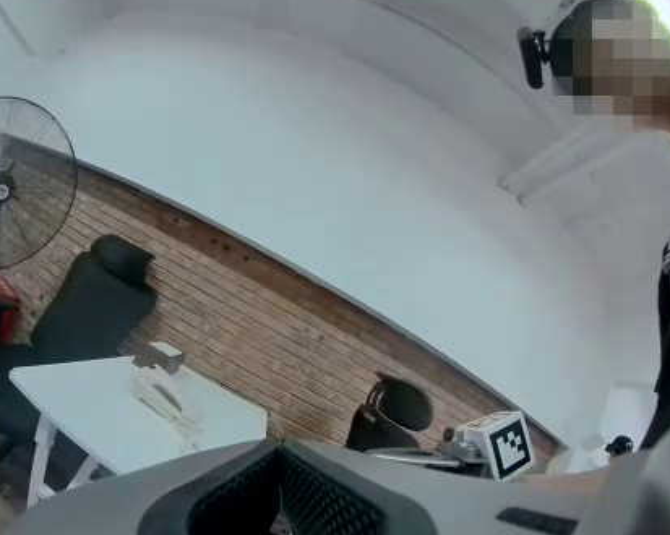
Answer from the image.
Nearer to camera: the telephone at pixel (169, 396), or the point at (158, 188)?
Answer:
I'd say the telephone at pixel (169, 396).
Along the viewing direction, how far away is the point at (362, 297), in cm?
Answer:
Looks like 117.0 cm.
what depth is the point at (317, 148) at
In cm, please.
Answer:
Estimated at 132.0 cm.
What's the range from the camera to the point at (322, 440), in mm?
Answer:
Its depth is about 1057 mm.
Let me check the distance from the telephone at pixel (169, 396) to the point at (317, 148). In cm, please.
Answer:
Estimated: 133.5 cm.
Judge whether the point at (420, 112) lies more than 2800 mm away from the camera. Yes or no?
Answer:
No.
